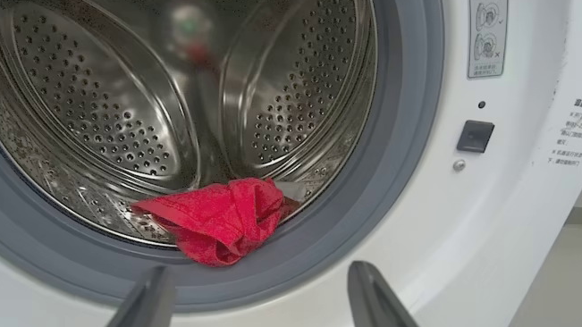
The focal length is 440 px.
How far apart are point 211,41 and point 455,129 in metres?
0.371

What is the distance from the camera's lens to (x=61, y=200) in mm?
334

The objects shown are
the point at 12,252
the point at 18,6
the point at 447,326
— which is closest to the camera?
the point at 12,252

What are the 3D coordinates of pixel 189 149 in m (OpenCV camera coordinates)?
(-0.139, -0.018, 0.610)

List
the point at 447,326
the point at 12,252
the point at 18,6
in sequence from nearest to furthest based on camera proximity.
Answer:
the point at 12,252
the point at 447,326
the point at 18,6

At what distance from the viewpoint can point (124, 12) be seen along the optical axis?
0.547m

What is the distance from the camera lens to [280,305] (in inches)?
12.87

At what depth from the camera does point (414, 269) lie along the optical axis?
33.2 centimetres

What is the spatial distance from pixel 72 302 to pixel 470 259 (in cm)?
29.0

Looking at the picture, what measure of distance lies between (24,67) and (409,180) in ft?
1.645

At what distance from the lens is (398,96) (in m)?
0.281

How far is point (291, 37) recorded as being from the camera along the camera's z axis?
579mm

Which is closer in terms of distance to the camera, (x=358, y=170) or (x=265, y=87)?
(x=358, y=170)

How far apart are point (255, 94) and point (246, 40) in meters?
0.068

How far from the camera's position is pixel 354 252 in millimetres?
322

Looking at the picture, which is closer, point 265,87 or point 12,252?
point 12,252

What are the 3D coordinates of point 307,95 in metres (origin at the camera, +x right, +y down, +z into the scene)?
(0.022, -0.090, 0.612)

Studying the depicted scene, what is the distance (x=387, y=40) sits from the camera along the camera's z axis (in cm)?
28.1

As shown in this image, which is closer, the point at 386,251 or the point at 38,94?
the point at 386,251

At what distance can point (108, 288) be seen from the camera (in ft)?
0.969

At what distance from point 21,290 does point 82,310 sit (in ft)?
0.140

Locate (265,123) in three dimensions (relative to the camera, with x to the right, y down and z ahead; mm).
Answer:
(-35, -53, 619)

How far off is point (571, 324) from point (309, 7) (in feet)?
2.618
